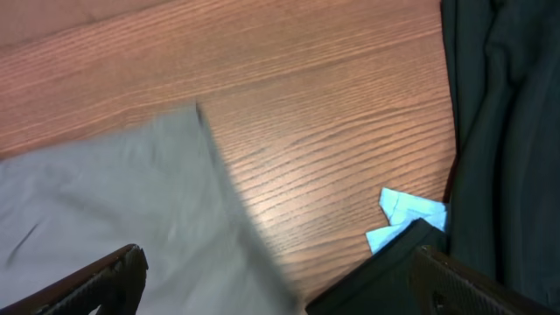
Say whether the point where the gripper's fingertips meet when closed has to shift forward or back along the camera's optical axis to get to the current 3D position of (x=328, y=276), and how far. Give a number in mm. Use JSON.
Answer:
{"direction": "forward", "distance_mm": 200}

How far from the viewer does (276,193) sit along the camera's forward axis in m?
0.32

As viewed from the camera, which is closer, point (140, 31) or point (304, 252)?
point (304, 252)

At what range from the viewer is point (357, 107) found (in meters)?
0.35

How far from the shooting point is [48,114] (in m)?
0.36

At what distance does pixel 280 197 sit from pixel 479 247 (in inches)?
8.04

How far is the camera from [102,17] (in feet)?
1.30

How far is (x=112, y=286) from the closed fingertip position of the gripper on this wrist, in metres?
0.05

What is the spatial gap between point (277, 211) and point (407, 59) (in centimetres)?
25.7

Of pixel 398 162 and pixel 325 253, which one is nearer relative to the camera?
pixel 325 253

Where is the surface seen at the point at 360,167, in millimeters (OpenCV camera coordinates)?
(95, 13, 327)

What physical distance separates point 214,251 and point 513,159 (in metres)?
0.33

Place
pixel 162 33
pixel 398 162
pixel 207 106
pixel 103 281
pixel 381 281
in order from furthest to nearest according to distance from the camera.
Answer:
pixel 162 33 → pixel 207 106 → pixel 398 162 → pixel 381 281 → pixel 103 281

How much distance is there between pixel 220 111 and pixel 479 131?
29.9cm

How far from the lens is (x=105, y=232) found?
1.032ft

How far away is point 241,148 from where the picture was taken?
1.109 ft

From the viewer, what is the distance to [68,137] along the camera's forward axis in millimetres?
349

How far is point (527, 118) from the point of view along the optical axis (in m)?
0.29

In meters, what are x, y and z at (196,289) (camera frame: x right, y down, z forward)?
(-0.085, 0.139, 0.295)

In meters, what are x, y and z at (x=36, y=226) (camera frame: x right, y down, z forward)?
(-0.273, 0.079, 0.319)

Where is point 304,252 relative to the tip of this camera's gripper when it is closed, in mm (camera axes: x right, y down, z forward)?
(30, 68, 208)

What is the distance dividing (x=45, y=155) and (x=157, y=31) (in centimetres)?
21.3

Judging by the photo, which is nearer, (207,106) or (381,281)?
(381,281)

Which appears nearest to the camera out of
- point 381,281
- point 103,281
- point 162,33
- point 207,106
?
point 103,281

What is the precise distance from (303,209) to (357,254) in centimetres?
7.3

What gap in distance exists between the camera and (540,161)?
0.954 ft

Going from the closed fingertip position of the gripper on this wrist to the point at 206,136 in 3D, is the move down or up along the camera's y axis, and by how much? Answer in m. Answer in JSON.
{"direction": "up", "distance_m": 0.059}
